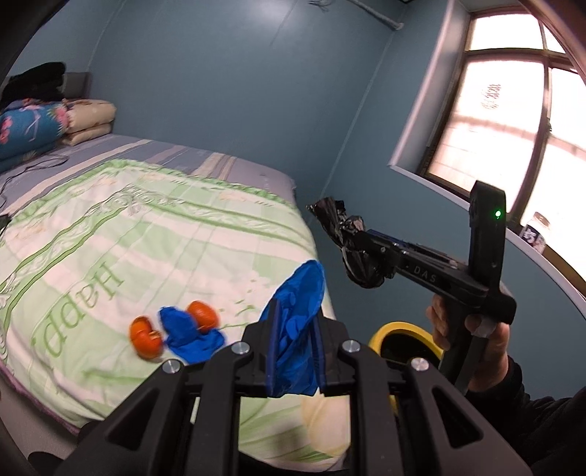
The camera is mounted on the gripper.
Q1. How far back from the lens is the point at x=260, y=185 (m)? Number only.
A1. 1.203

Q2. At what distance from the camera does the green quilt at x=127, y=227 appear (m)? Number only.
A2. 0.461

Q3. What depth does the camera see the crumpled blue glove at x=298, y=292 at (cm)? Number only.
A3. 11.9

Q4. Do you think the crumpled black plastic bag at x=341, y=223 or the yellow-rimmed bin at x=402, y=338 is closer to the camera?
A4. crumpled black plastic bag

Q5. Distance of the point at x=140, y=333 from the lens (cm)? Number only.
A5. 23.7

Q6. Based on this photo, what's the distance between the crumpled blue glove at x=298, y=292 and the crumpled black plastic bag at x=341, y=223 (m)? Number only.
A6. 0.147

